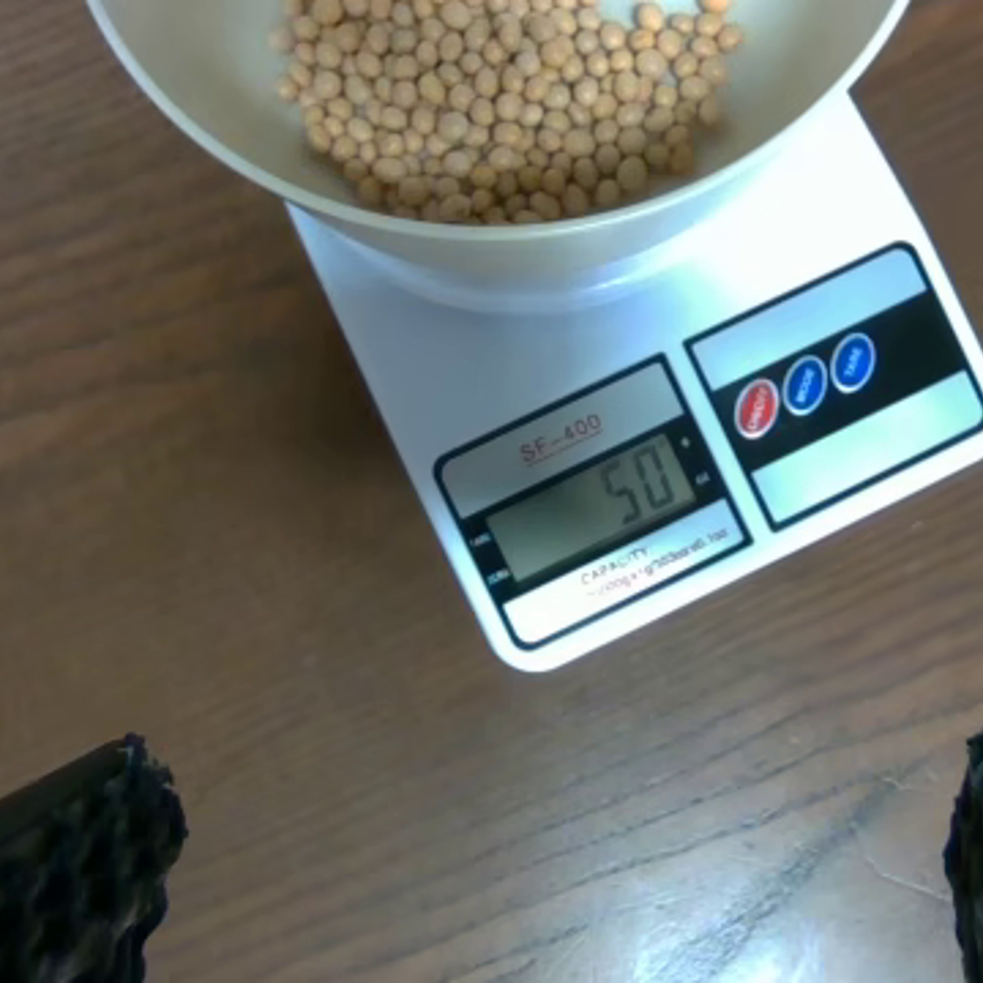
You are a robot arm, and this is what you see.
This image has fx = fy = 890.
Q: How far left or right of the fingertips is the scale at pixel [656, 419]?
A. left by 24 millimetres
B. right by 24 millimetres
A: B
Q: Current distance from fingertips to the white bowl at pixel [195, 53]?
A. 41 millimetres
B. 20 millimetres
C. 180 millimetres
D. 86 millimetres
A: C
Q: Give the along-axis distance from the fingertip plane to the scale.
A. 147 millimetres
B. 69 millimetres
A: A
